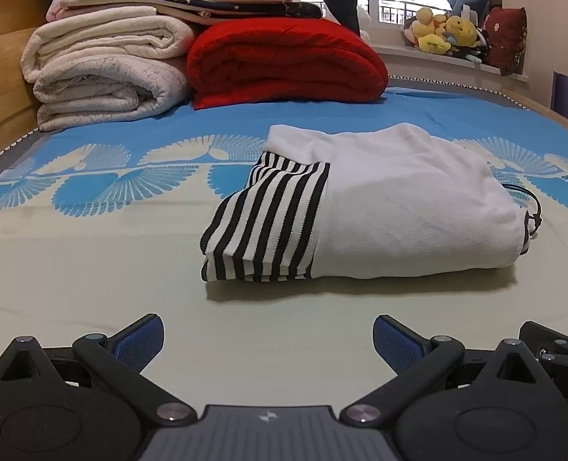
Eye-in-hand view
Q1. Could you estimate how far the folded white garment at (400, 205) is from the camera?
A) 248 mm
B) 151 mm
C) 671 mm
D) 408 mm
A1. A

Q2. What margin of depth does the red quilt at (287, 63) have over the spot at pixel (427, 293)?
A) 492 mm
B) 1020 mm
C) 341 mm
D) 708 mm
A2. A

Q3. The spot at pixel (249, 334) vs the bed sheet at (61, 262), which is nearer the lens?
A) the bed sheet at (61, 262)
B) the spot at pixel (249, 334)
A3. B

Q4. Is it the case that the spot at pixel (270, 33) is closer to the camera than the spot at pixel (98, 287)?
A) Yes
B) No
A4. B

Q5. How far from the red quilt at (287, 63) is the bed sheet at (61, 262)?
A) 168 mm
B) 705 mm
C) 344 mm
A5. B

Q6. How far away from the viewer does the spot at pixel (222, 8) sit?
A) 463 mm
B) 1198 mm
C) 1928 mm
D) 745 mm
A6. D

